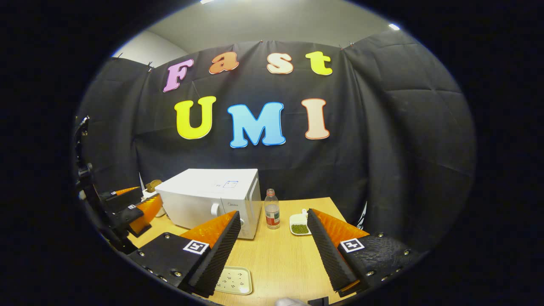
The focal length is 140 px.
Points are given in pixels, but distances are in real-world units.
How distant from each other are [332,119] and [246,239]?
0.865 metres

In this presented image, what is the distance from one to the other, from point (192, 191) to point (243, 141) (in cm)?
47.9

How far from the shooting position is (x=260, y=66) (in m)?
0.727

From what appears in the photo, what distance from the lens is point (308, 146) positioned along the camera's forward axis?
790 mm

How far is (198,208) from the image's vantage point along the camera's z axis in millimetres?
380

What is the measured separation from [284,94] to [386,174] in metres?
0.826

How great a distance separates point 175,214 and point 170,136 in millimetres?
656

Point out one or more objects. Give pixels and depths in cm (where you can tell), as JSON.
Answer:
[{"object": "bottle", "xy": [272, 214], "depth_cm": 47.4}, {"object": "table", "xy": [280, 259]}, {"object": "microwave", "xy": [212, 200], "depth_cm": 36.8}]

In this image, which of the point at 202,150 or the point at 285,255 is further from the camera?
the point at 202,150

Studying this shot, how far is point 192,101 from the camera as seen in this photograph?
741 millimetres

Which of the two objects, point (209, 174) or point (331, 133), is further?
point (331, 133)

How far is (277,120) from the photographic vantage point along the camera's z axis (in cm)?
77.6

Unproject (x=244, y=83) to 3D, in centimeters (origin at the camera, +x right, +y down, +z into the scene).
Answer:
(-18.0, -52.6, 74.1)

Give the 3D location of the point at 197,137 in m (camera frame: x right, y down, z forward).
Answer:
(-0.486, -0.138, 0.781)

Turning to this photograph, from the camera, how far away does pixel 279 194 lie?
82.6cm

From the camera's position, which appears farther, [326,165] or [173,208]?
[326,165]

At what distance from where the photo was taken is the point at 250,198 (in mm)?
440

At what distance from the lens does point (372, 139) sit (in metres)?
0.669
